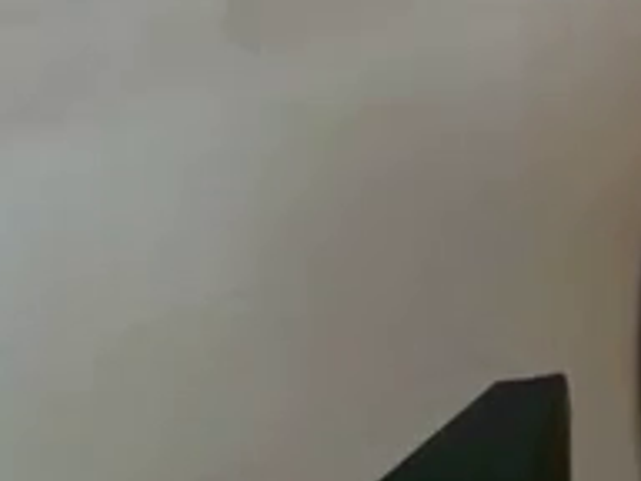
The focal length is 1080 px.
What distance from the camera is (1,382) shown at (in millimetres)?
141

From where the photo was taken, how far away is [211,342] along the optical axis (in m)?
0.14

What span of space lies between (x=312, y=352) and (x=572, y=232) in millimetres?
37

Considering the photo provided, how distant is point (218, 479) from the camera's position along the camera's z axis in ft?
0.46

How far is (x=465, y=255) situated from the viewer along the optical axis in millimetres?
140

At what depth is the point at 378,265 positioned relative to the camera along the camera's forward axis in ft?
0.46

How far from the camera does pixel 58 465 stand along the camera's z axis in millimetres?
142

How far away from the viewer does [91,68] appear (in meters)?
0.14

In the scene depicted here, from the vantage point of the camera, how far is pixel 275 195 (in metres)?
0.14

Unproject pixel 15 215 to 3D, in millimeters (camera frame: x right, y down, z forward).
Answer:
(-35, -3, 141)

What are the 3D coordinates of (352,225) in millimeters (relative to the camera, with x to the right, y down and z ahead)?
(4, -2, 140)

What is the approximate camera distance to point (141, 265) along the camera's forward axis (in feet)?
0.46

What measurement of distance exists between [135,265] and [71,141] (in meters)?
0.02

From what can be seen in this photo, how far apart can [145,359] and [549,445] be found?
68mm

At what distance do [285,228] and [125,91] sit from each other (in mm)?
25

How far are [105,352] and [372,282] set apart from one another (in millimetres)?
33

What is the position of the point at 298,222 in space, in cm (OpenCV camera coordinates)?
(-0.2, -0.2, 14.0)
